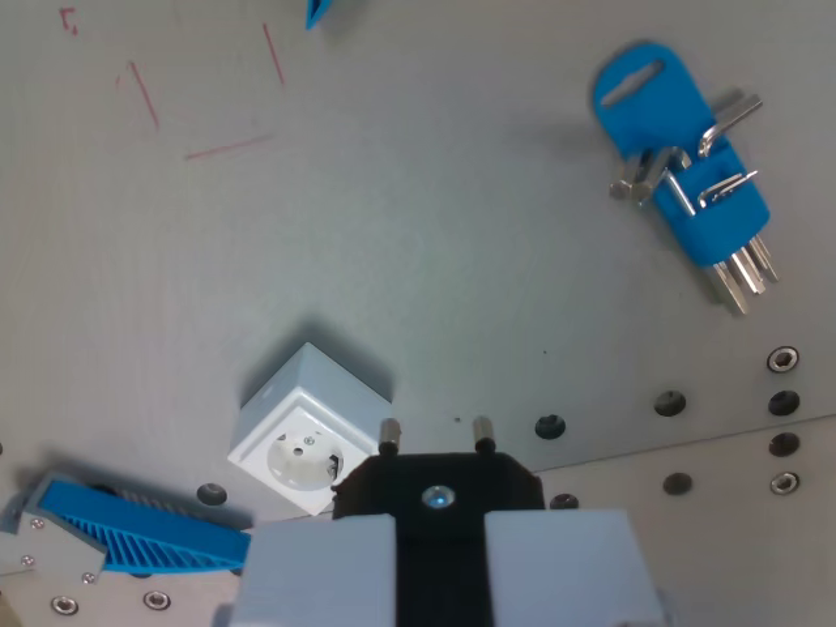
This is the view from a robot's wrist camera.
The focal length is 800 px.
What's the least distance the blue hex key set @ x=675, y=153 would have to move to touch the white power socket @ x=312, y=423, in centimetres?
17
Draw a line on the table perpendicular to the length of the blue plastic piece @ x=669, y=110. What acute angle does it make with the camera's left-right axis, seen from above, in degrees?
34
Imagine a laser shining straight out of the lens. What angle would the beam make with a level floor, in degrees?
63
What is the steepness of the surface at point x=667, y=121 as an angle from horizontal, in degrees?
7
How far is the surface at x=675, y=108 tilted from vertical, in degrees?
83
